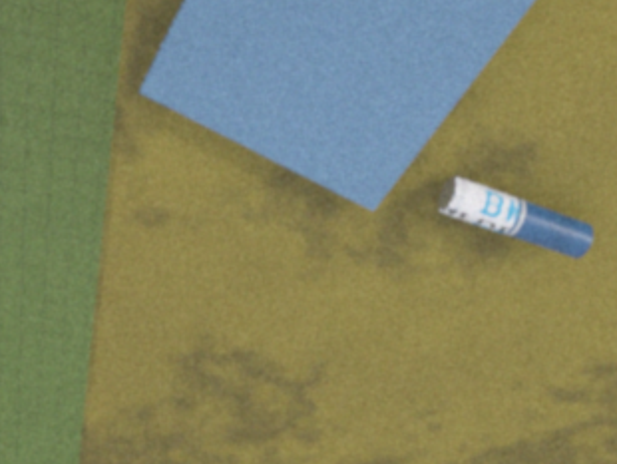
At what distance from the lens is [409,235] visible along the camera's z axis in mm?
237

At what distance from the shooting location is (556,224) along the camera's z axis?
0.224 metres

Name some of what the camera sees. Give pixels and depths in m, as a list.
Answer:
- tile (333,20): 0.194 m
- battery (516,218): 0.222 m

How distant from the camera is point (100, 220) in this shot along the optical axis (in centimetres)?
100.1

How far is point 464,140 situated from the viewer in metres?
0.219

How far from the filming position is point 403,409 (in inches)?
11.00

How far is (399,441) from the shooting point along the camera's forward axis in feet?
0.949
